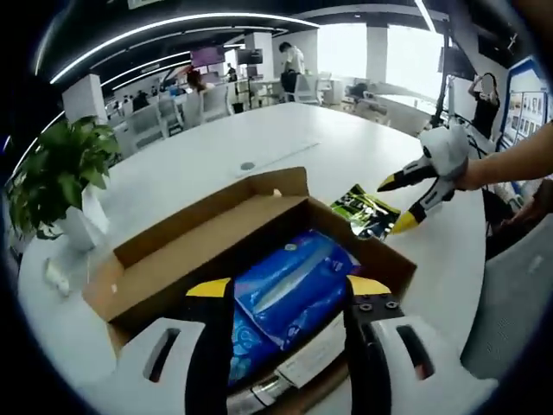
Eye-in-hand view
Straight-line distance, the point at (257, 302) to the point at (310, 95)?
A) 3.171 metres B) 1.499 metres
A) 3.171 metres

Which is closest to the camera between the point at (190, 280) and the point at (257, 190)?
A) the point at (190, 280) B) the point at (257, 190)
A) the point at (190, 280)

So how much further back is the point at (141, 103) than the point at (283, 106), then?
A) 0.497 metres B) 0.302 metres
A) 0.497 metres

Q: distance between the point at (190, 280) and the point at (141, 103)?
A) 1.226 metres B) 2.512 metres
B) 2.512 metres

